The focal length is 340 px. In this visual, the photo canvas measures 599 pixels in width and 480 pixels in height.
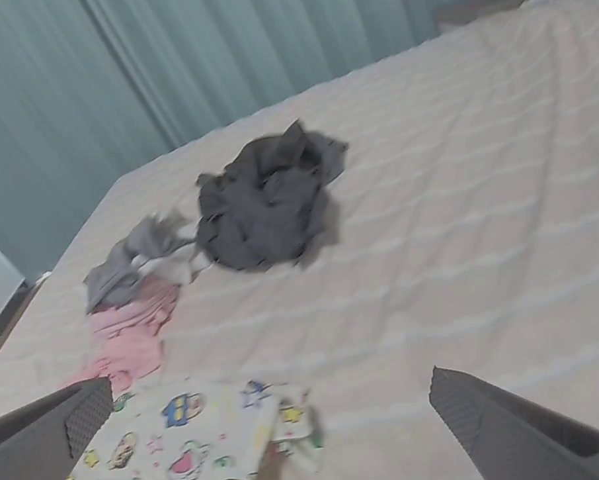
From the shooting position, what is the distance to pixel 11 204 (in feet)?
5.468

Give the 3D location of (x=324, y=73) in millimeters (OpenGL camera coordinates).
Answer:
(128, 756, -1469)

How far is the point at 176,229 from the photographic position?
0.609 meters

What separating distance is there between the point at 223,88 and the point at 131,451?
58.62 inches

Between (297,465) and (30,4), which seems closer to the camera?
(297,465)

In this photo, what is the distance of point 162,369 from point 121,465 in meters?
0.157

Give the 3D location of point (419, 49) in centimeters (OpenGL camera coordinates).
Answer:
(43.9, 66.1, -108.1)

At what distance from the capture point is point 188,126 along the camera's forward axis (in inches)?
61.36

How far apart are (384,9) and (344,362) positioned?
1516mm

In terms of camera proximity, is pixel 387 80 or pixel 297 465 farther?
pixel 387 80

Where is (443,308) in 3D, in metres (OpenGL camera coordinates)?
(0.162, -0.078, -0.374)

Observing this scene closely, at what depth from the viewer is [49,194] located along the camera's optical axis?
1.675 m

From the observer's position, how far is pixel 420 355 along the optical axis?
0.344m

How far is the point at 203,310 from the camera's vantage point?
536 mm

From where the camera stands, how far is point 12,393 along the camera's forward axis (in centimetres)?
54.1

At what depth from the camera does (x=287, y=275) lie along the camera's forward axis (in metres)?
0.521

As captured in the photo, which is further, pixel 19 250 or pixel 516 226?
pixel 19 250

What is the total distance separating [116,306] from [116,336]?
0.050m

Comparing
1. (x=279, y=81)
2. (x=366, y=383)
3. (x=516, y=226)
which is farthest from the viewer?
(x=279, y=81)

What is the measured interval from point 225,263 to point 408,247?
286mm

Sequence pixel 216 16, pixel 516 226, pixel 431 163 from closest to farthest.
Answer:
pixel 516 226
pixel 431 163
pixel 216 16

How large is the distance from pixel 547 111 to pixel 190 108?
144.2cm

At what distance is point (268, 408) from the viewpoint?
0.320 metres
